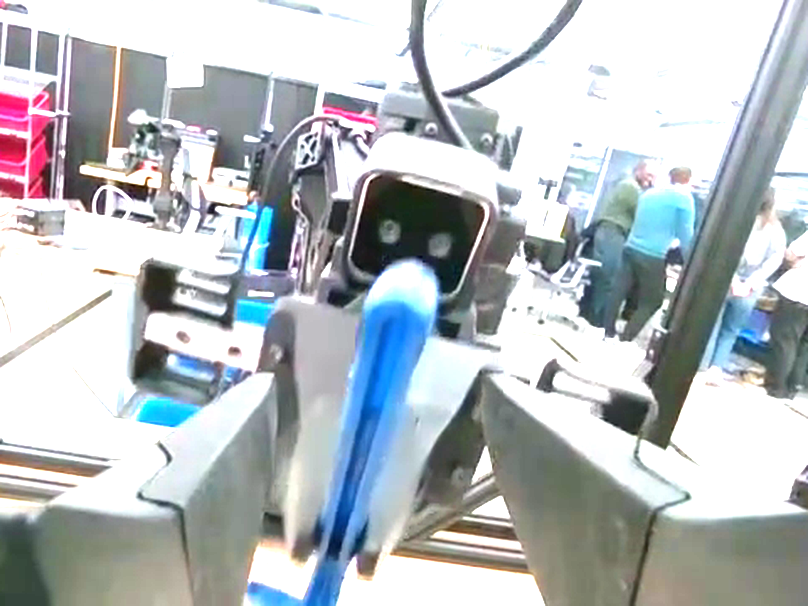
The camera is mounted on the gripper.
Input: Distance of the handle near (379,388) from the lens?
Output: 88 mm.
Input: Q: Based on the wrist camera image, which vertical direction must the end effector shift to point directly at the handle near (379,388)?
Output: Up.
